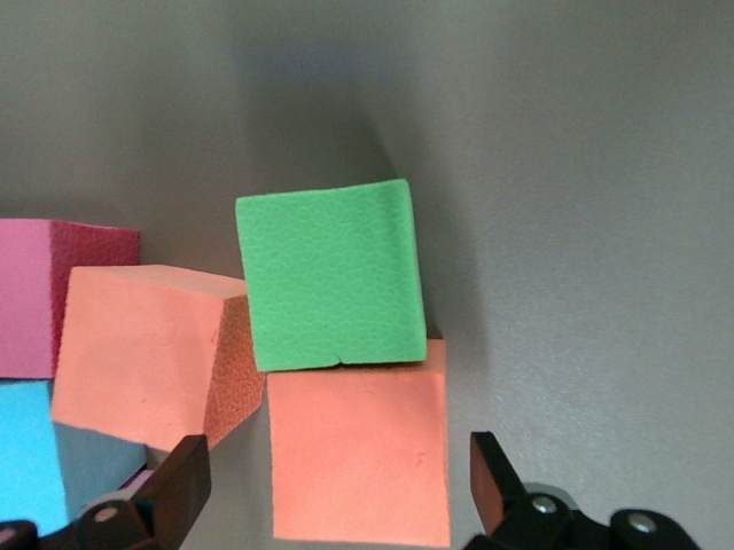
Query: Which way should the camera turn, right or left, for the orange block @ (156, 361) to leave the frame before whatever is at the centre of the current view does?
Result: right
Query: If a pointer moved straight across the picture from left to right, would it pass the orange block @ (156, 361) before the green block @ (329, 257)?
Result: yes
